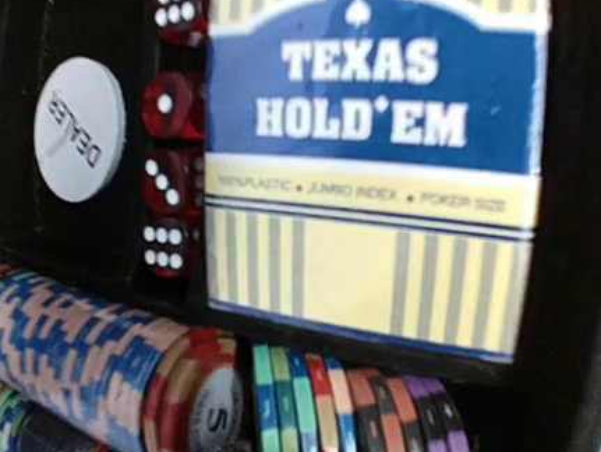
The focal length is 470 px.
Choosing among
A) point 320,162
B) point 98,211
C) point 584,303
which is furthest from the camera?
point 98,211

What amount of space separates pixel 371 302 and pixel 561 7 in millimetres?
62

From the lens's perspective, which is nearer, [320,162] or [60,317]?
[320,162]

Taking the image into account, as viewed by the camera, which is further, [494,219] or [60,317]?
[60,317]

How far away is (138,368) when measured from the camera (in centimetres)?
9.7

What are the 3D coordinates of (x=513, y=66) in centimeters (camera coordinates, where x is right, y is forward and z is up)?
(3.4, 6.7, 2.6)

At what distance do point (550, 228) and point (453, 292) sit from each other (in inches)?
0.79

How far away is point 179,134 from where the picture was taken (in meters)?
0.107

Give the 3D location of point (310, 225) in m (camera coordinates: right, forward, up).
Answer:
(0.002, 0.088, 0.000)

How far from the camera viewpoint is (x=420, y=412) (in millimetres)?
84

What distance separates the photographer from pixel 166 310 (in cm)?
11.2

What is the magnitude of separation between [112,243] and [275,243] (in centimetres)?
7.2

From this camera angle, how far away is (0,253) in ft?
0.484

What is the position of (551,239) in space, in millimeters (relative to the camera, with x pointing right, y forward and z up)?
(42, 70, -2)

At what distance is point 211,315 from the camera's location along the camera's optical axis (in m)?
0.104

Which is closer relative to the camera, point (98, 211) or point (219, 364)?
point (219, 364)

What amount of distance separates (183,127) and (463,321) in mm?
74

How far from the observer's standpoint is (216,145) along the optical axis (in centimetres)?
9.4

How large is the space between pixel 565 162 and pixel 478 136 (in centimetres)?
1.5

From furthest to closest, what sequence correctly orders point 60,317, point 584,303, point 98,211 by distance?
point 98,211, point 60,317, point 584,303

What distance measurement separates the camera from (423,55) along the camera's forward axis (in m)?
0.073

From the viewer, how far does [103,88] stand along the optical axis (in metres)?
0.132

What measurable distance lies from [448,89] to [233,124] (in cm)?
4.2
